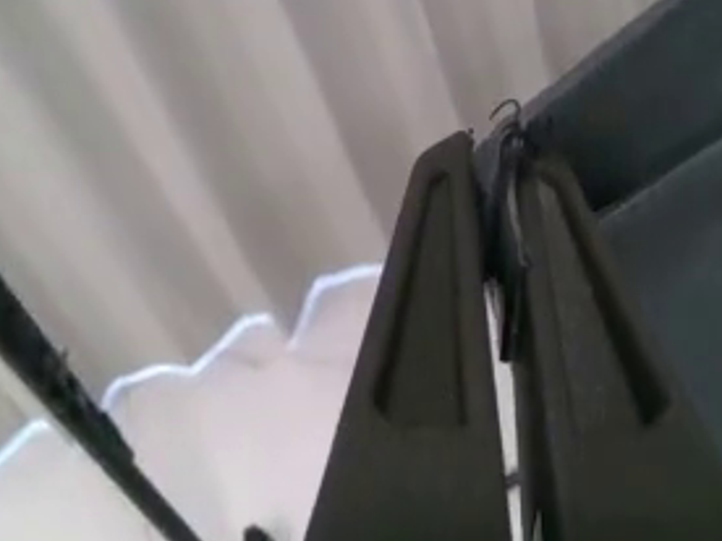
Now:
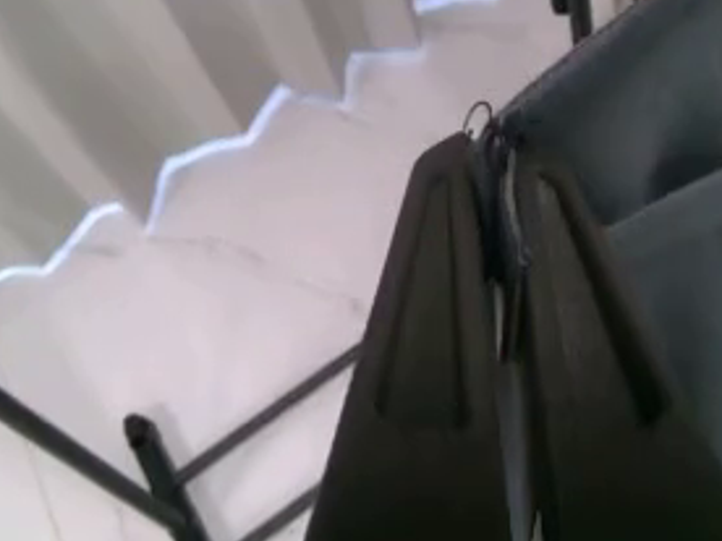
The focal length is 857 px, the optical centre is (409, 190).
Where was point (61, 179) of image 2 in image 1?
[220, 283]
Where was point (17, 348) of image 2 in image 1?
[156, 443]
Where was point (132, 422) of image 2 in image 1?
[251, 533]
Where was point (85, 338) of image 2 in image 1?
[219, 443]
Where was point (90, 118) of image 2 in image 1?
[255, 231]
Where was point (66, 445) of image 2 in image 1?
[191, 540]
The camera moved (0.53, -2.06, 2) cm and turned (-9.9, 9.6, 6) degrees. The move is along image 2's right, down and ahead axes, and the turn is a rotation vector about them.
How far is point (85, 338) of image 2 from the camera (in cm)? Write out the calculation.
Same point in image 1: (219, 443)
Lens distortion: small
Without the rotation = (219, 443) rotated by (9.9, -9.6, -6) degrees = (92, 323)
Disparity in y = 323 - 338 = -15 px
Pixels from centre = 323 - 190 = 133 px
Depth = (focal length * move down - pixels from centre * move ahead) / disparity = (857 * (-2.06) - 133 * 2) / (-15) = (-1765.42 - 266) / (-15) = -2031.42 / (-15) = 135.4 cm
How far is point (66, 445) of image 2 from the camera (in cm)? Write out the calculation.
Same point in image 1: (191, 540)
Lens distortion: small
Without the rotation = (191, 540) rotated by (9.9, -9.6, -6) degrees = (78, 419)
Disparity in y = 419 - 445 = -26 px
Pixels from centre = 419 - 190 = 229 px
Depth = (focal length * move down - pixels from centre * move ahead) / disparity = (857 * (-2.06) - 229 * 2) / (-26) = (-1765.42 - 458) / (-26) = -2223.42 / (-26) = 85.5 cm
